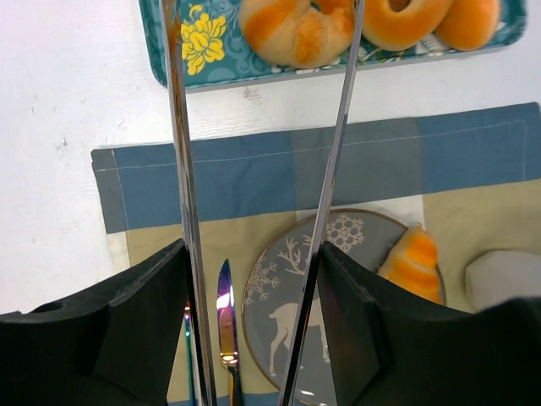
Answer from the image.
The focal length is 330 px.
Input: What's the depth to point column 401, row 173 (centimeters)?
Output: Somewhere near 34.5 cm.
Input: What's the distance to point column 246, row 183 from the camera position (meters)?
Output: It's 0.334 m away.
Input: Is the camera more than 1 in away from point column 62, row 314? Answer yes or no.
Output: Yes
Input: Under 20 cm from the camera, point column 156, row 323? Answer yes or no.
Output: Yes
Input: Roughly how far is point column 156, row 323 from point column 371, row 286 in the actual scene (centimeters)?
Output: About 6.6 cm.
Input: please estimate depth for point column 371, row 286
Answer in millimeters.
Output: Around 90 mm.
